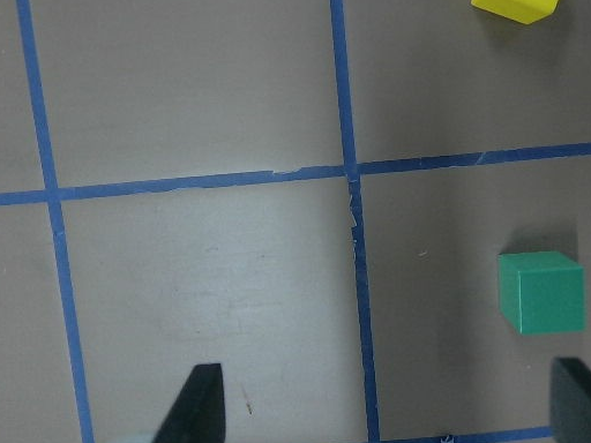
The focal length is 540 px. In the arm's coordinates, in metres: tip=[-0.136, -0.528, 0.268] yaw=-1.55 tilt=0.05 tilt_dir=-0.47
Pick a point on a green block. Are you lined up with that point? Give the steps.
Green block: pixel (541, 283)
Spot straight below the gripper: (351, 228)
Offset right in the picture ~ 0.135 m
Offset up in the picture ~ -0.036 m
Picture right, in the arm's axes = (cos(yaw), sin(yaw)) = (cos(-1.55), sin(-1.55)) = (0.021, -1.000)
Picture up, in the arm's axes = (-sin(yaw), cos(yaw)) = (1.000, 0.021)
Move = offset right * picture right + offset up * picture up = 0.135 * (0.021, -1.000) + (-0.036) * (1.000, 0.021) = (-0.033, -0.136) m
Goal = tip + move = (-0.136, -0.528) + (-0.033, -0.136) = (-0.169, -0.664) m
Distance to move = sqrt((-0.033)**2 + (-0.136)**2) = 0.140 m
Lined up (within 0.02 m)? 0.140 >= 0.02, so no
